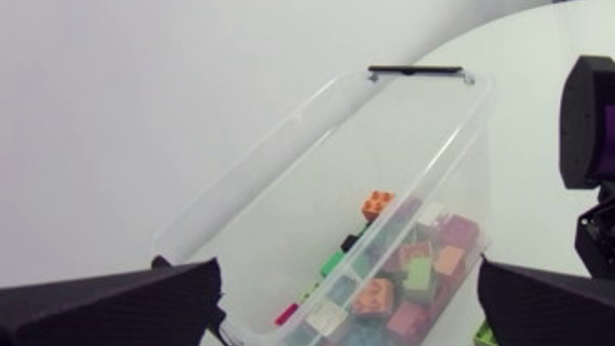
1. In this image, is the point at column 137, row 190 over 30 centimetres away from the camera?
yep
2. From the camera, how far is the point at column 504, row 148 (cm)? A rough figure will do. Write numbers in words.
fifty centimetres
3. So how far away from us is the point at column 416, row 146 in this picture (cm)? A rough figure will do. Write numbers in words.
forty-two centimetres
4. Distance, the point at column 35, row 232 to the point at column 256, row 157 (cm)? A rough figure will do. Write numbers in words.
thirty-five centimetres
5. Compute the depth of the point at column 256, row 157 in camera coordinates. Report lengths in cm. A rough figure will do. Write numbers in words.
thirty-eight centimetres
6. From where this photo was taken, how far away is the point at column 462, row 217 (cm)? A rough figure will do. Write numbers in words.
thirty-three centimetres
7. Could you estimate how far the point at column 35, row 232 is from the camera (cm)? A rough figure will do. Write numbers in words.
forty-seven centimetres
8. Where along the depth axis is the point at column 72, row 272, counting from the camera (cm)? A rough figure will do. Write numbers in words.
fifty-one centimetres
